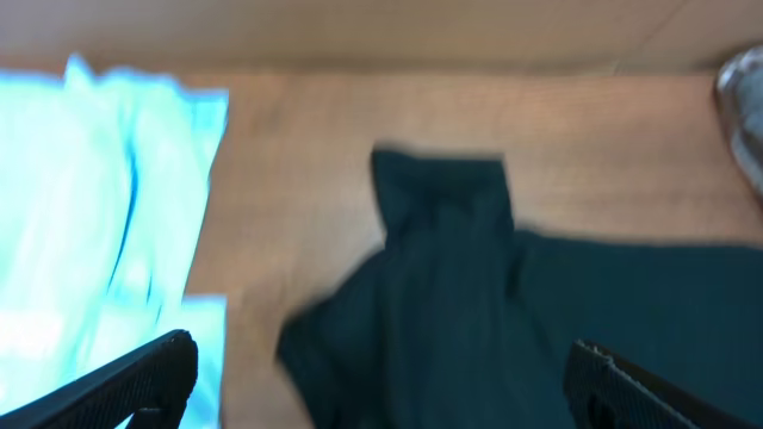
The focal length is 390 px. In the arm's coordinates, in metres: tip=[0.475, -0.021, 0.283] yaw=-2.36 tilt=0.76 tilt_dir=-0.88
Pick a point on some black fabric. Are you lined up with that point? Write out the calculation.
Black fabric: at (430, 349)
Where the gripper would land if lowered straight down: (354, 338)
Gap right in the image ≈ 0.071 m
Gap up in the image ≈ -0.009 m
Image right, in the arm's axes = (cos(yaw), sin(yaw)) = (cos(-2.36), sin(-2.36)) = (-0.710, -0.704)
Image up, in the arm's axes = (-sin(yaw), cos(yaw)) = (0.704, -0.710)
Move = gap right × image right + gap up × image up = 0.071 × (-0.710, -0.704) + (-0.009) × (0.704, -0.710) = (-0.057, -0.044) m
New position = tip + move = (0.475, -0.021) + (-0.057, -0.044) = (0.418, -0.065) m
Length of the move = √((-0.057)² + (-0.044)²) = 0.072 m
Lined up (within 0.02 m)? 0.072 ≥ 0.02, so no
